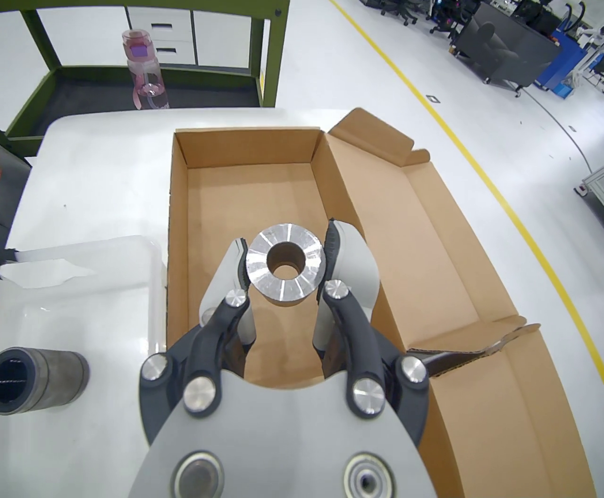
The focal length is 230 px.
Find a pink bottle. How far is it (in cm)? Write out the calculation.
Location: (149, 94)
Edge pixels: (130, 72), (159, 67)
Span in the image = sqrt((159 - 130)^2 + (72 - 67)^2) = 29 px
True span: about 7.4 cm
Distance = focal length * true span / span in the image = 230 * 7.4 / 29 = 58.7 cm
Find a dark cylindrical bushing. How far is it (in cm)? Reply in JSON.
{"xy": [62, 379], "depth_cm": 17.6}
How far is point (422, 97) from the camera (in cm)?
187.5
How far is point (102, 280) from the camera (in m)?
0.240
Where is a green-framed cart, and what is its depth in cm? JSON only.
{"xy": [189, 85], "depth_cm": 73.6}
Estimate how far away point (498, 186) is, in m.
1.484
